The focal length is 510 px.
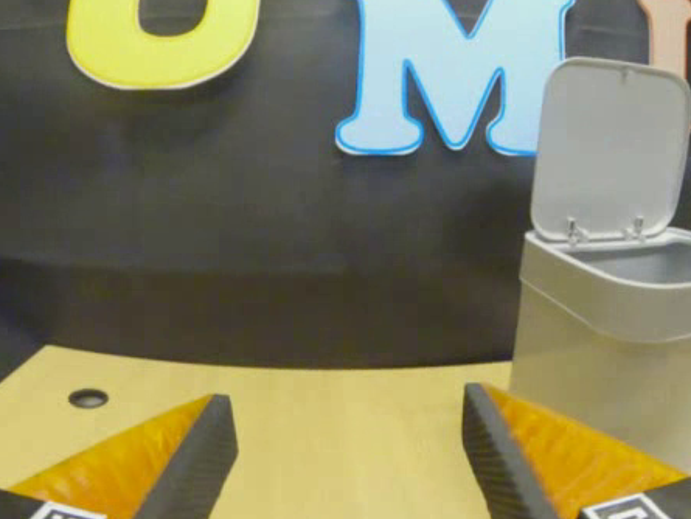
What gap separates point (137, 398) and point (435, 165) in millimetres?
549

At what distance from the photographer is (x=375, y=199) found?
0.661 meters

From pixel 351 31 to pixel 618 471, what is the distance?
628 mm

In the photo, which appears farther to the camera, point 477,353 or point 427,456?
point 477,353

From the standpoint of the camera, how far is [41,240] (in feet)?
2.079

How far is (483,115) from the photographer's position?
62.3 centimetres

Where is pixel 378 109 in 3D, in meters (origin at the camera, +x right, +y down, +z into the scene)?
(0.042, -0.214, 0.600)

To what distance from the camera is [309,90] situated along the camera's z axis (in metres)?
0.602

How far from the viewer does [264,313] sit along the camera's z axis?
0.702 m

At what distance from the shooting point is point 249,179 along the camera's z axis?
24.97 inches

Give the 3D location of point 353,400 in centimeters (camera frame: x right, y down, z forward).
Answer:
(1.1, 22.5, 67.3)

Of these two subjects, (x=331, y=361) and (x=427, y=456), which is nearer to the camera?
(x=427, y=456)

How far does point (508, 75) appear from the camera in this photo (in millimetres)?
597

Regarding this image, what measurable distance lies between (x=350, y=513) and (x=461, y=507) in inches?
4.43

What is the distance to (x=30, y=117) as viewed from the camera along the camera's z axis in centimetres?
57.3

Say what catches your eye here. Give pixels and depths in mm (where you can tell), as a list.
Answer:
- light wooden table (312, 477): 505 mm
- grey desktop bin (646, 350)

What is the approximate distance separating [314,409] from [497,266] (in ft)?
1.144
